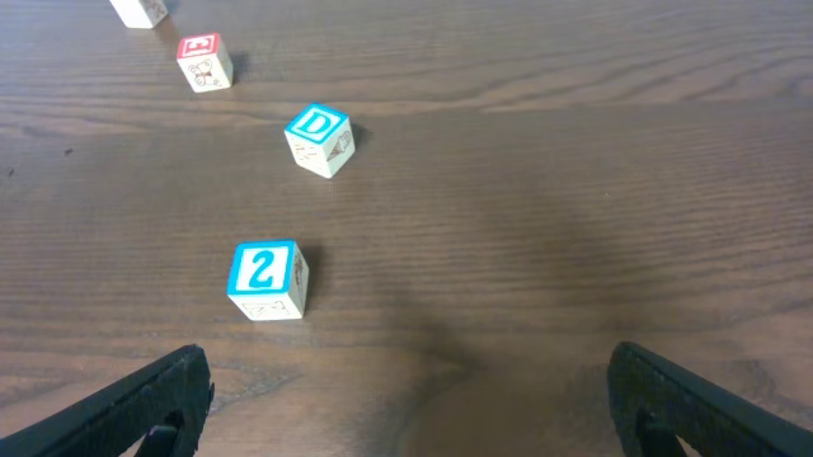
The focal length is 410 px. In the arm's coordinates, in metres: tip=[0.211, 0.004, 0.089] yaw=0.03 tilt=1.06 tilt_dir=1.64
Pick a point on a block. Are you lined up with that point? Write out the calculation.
Block: at (269, 267)
Where the gripper would land if it went straight down: (419, 447)
Error right in the image ≈ -0.070 m
Error up in the image ≈ 0.073 m
Image right, in the arm's axes = (cos(yaw), sin(yaw)) = (cos(0.03), sin(0.03)) = (1.000, 0.030)
Image up, in the arm's axes = (-sin(yaw), cos(yaw)) = (-0.030, 1.000)
Move = error right × image right + error up × image up = -0.070 × (1.000, 0.030) + 0.073 × (-0.030, 1.000) = (-0.072, 0.071) m
Target = tip + move = (0.211, 0.004) + (-0.072, 0.071) = (0.139, 0.075) m
Distance to move = √((-0.072)² + 0.071²) = 0.101 m
Lined up (within 0.02 m)? 0.101 ≥ 0.02, so no
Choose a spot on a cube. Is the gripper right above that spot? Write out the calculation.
Cube: at (205, 61)
Where the gripper would land if it went straight down: (419, 447)
Error right in the image ≈ -0.155 m
Error up in the image ≈ 0.254 m
Image right, in the arm's axes = (cos(yaw), sin(yaw)) = (cos(0.03), sin(0.03)) = (1.000, 0.030)
Image up, in the arm's axes = (-sin(yaw), cos(yaw)) = (-0.030, 1.000)
Move = error right × image right + error up × image up = -0.155 × (1.000, 0.030) + 0.254 × (-0.030, 1.000) = (-0.163, 0.249) m
Target = tip + move = (0.211, 0.004) + (-0.163, 0.249) = (0.048, 0.253) m
Distance to move = √((-0.163)² + 0.249²) = 0.298 m
Lined up (within 0.02 m)? 0.298 ≥ 0.02, so no
